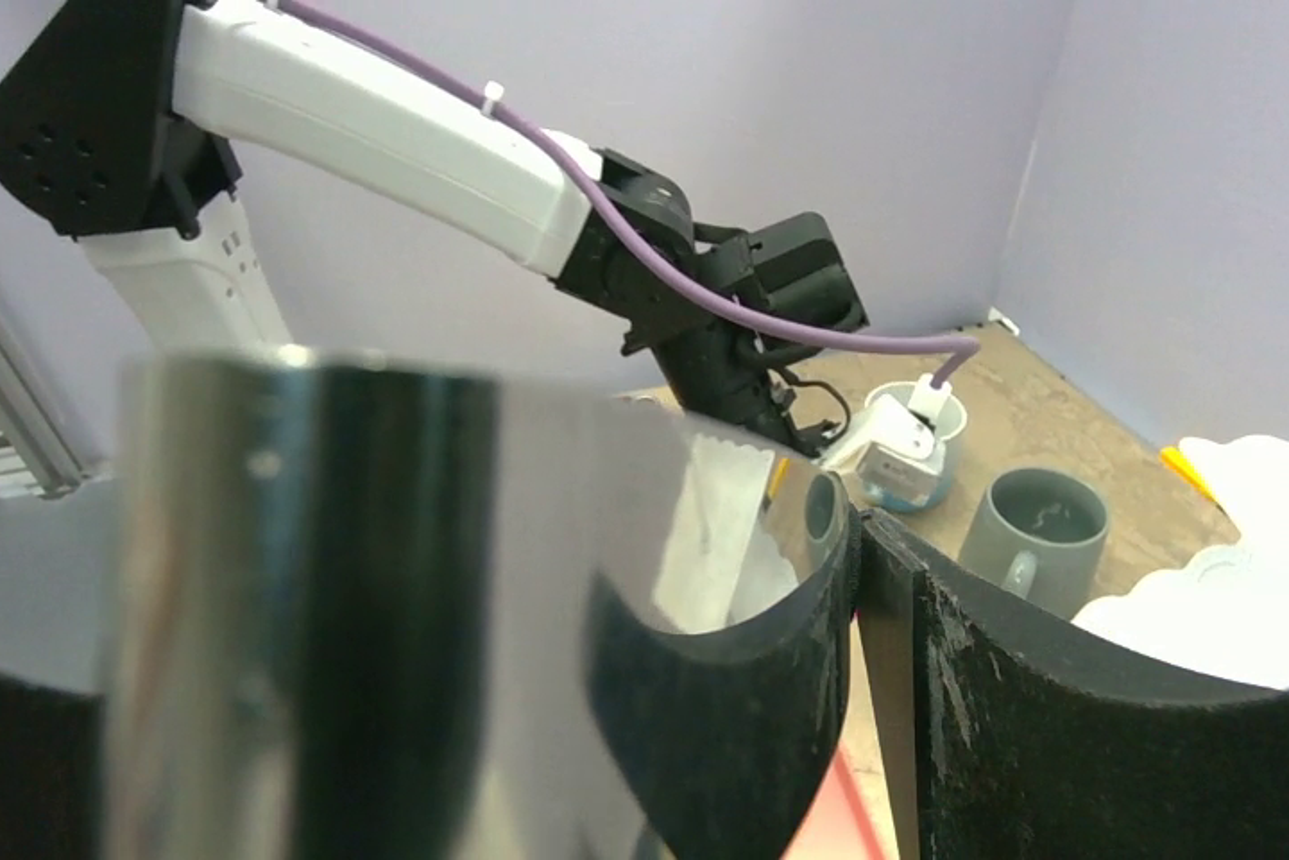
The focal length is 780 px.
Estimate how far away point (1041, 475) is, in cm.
62.1
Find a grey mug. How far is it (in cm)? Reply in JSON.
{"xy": [1032, 547], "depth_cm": 55.8}
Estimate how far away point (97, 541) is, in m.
0.67
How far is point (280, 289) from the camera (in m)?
0.71
